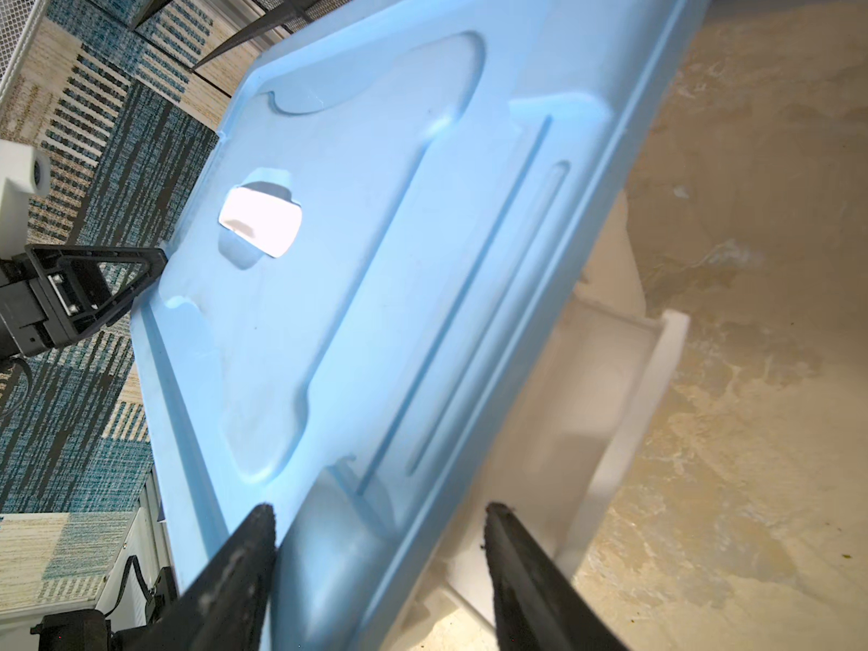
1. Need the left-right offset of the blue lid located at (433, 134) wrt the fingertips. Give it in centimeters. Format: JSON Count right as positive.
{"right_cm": 1.8}
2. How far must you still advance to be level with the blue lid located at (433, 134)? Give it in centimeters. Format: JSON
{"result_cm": 6.6}
